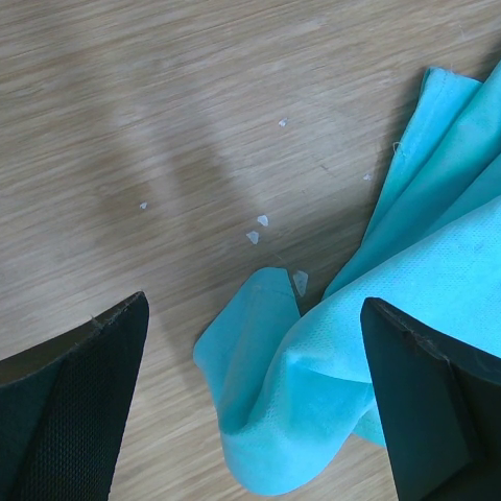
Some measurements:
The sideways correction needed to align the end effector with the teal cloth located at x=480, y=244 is 0.105 m to the right.
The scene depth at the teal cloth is 0.194 m.
